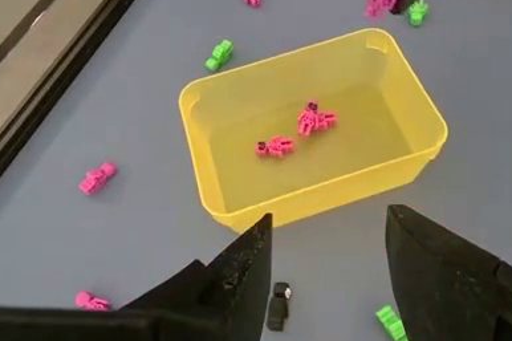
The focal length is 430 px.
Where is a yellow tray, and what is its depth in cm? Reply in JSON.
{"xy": [224, 121], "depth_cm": 40.3}
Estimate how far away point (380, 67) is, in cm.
39.0
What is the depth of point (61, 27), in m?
1.808
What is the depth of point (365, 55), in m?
0.386
